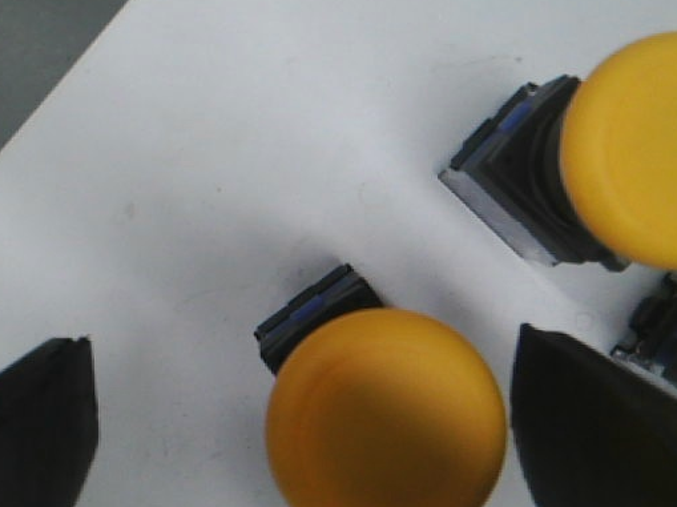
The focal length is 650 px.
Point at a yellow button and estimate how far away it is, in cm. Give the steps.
Position in the image: (385, 429)
Edges: (266, 431), (504, 431)
Size in the image = 504 - 266 = 238 px
Physical size ~ 3.8 cm
Depth = focal length * physical size / size in the image = 650 * 3.8 / 238 = 10.4 cm
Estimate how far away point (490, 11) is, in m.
0.181
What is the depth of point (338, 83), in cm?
17.9
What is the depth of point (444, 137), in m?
0.180
